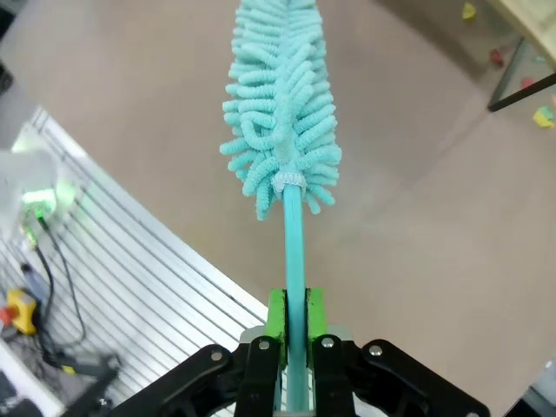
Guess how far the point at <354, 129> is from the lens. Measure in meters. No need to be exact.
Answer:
Around 0.34 m.
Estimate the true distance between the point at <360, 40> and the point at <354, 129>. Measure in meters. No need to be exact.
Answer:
Looks like 0.12 m.
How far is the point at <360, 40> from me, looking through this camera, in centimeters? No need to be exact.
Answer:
33 cm or so.
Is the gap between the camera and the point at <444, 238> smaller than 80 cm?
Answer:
yes
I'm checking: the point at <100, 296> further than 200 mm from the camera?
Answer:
yes
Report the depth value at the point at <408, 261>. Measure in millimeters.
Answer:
It's roughly 341 mm from the lens.
